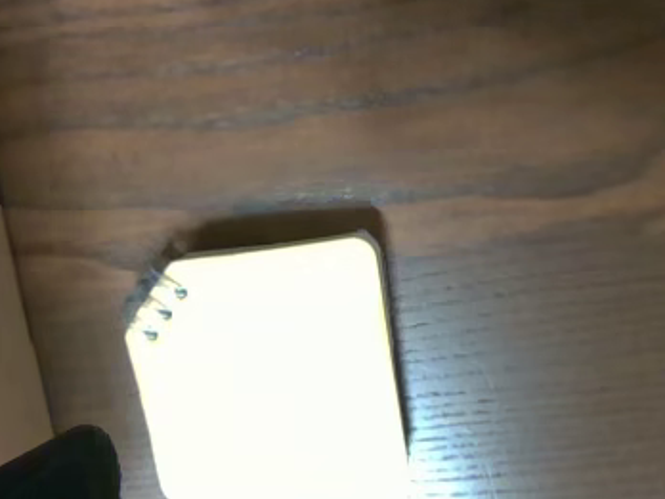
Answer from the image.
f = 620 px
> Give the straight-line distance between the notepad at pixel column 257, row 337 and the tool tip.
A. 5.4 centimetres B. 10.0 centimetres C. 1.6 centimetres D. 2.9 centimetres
B
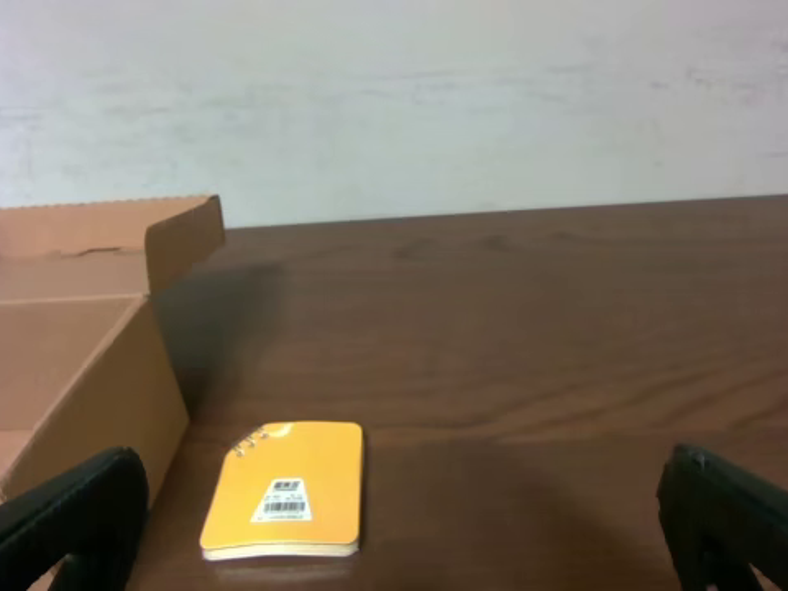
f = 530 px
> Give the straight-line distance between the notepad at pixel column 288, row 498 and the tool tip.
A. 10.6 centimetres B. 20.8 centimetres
B
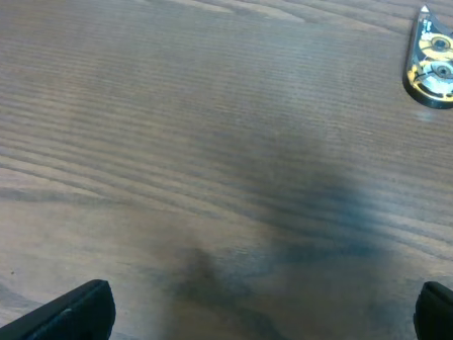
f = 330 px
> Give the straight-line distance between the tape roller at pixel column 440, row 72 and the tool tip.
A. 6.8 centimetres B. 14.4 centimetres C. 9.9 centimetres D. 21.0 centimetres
D
